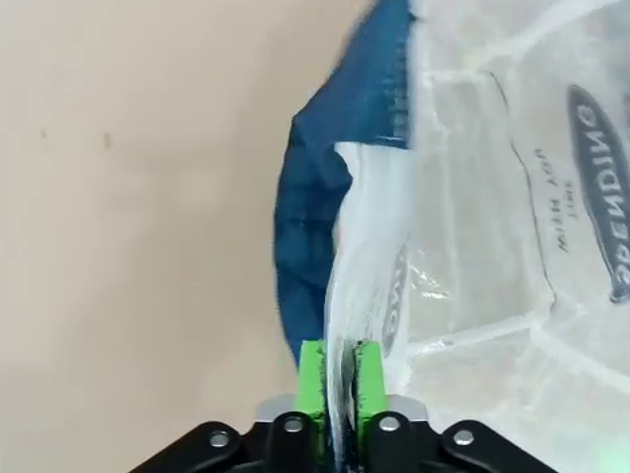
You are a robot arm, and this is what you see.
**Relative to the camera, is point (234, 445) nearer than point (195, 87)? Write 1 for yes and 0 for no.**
1

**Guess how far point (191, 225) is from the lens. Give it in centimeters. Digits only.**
37.6

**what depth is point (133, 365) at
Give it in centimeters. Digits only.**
38.2

